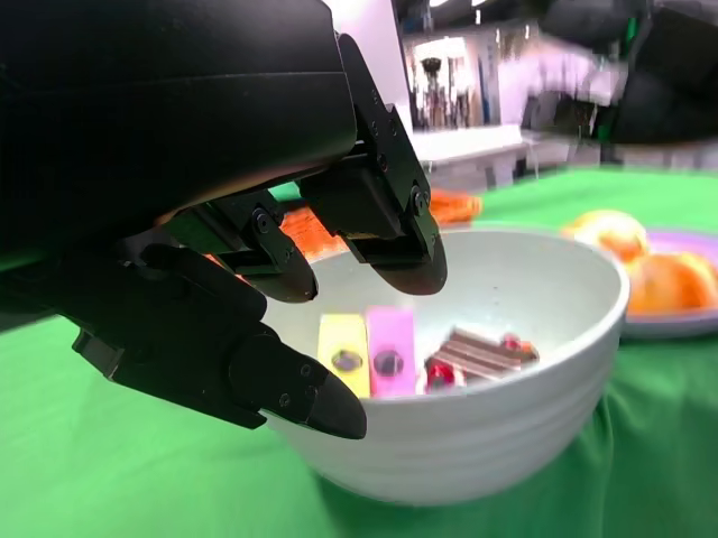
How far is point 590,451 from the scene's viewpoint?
24.1cm

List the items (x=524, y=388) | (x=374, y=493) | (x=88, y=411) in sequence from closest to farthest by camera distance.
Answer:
(x=524, y=388)
(x=374, y=493)
(x=88, y=411)

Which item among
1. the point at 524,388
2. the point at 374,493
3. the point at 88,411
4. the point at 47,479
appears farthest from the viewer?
the point at 88,411

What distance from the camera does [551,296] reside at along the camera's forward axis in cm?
26.5

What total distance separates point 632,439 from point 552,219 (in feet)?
1.277

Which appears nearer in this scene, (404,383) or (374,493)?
(374,493)

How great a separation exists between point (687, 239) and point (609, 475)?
253 mm

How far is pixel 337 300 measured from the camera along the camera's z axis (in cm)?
30.5

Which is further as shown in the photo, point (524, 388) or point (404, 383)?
point (404, 383)

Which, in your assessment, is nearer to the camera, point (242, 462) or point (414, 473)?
point (414, 473)

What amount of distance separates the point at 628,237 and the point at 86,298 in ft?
1.210

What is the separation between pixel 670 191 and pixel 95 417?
2.414 ft

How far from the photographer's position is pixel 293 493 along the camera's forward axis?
9.09 inches

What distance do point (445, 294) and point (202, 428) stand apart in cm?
19.4

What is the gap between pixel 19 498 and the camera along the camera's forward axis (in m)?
0.266

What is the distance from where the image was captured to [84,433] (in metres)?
0.322

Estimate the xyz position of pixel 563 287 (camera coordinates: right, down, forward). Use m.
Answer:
(0.114, 0.010, 0.255)

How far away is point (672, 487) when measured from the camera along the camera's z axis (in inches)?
9.16

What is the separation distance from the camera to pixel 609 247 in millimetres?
335

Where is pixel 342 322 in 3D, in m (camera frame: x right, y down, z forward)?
(-0.014, 0.030, 0.254)

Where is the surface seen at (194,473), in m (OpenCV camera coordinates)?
(-0.103, 0.121, 0.259)

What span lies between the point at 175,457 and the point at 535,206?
0.578 metres

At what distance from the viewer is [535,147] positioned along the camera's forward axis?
4.212 ft
